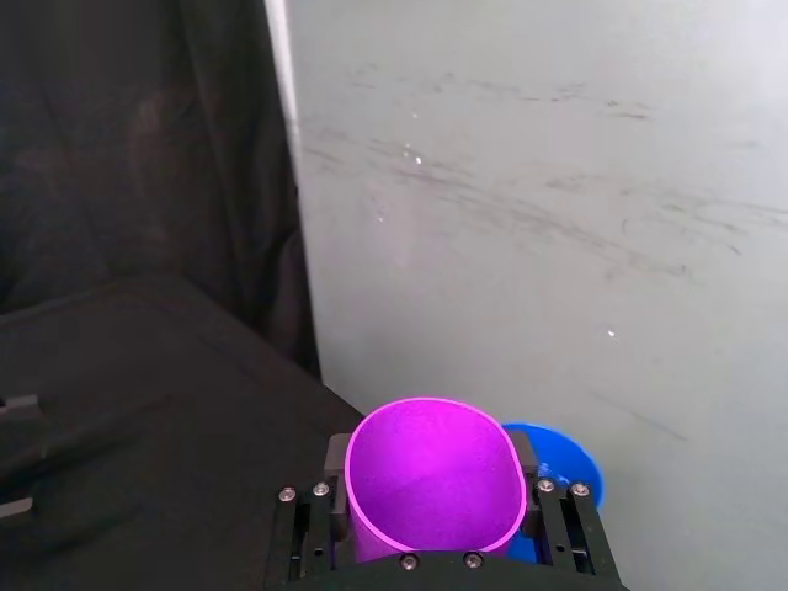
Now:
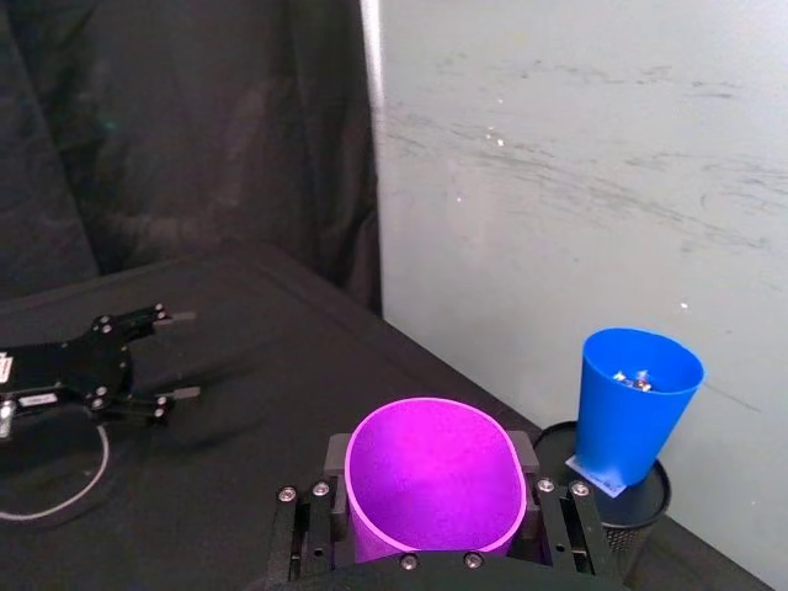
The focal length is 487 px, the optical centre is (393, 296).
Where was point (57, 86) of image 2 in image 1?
out of view
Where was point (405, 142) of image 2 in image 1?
[323, 157]
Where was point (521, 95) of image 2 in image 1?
[436, 110]
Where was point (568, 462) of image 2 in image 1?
hidden
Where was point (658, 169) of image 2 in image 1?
[577, 192]
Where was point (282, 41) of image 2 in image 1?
[175, 50]
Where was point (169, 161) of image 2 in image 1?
[46, 189]
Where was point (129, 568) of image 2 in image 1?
out of view
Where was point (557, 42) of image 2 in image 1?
[469, 55]
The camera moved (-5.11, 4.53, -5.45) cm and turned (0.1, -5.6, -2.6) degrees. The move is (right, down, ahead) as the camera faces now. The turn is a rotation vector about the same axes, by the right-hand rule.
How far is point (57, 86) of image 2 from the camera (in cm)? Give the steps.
Match in image 1: out of view, so can't triangulate
Depth by eye ≈ 64.3 cm
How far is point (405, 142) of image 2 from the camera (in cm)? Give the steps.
Match in image 1: (323, 157)
Lens distortion: small
With the camera's turn undone = (323, 157) rotated by (-0.1, 5.6, 2.6) degrees = (377, 157)
Disparity in x = 377 − 405 = -28 px
Pixels from centre = 377 − 393 = -16 px
Depth = (focal length × move right − pixels from centre × move ahead) / disparity = (487 × (-5.11) − (-16) × (-5.45)) / (-28) = (-2488.57 − 87.2) / (-28) = -2575.77 / (-28) = 92.0 cm
